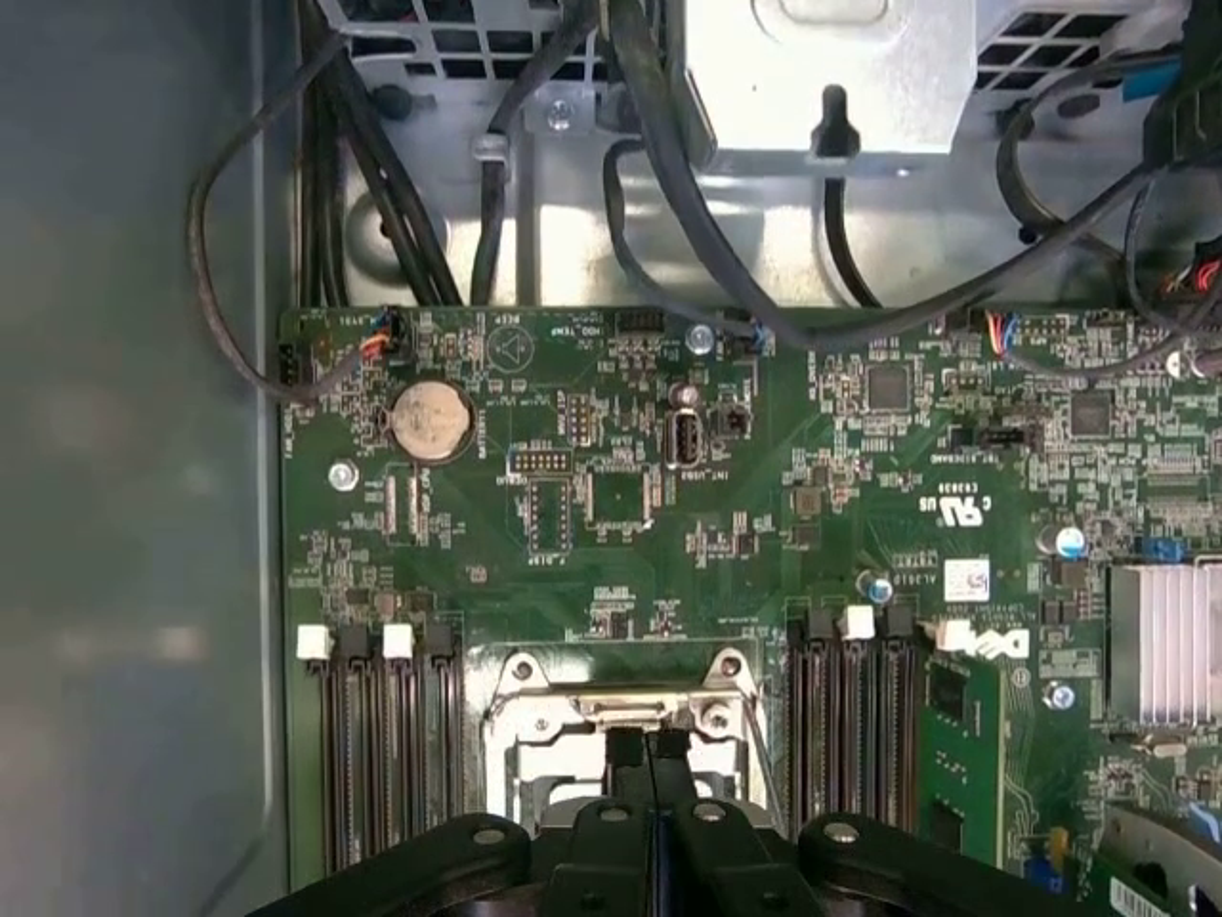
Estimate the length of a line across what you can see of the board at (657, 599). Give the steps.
Actual size ≈ 22.5 cm
Edges: (286, 595), (1108, 605)
Size in the image = √((1108 − 286)² + (605 − 595)²) = 822 px
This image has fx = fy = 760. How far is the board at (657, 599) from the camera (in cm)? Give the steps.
Depth = focal length × actual size ÷ size in the image = 760 × 22.5 ÷ 822 = 20.8 cm
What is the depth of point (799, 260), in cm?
21.7
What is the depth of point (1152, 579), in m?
0.199
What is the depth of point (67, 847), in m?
0.117
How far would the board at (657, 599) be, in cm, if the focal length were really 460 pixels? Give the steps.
Depth = focal length × actual size ÷ size in the image = 460 × 22.5 ÷ 822 = 12.6 cm
